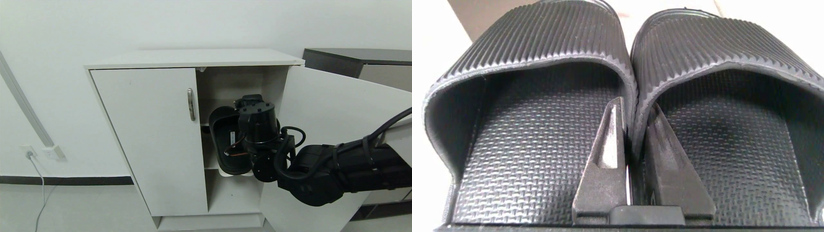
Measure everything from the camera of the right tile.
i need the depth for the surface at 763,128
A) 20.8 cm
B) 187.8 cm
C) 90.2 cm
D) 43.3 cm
A
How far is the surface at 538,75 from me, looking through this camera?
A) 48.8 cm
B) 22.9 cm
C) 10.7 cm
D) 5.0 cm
B
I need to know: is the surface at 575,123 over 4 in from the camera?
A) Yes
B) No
A
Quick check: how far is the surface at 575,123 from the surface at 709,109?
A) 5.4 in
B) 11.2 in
A
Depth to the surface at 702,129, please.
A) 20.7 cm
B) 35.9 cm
A
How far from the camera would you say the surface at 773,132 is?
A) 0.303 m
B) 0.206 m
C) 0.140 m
B
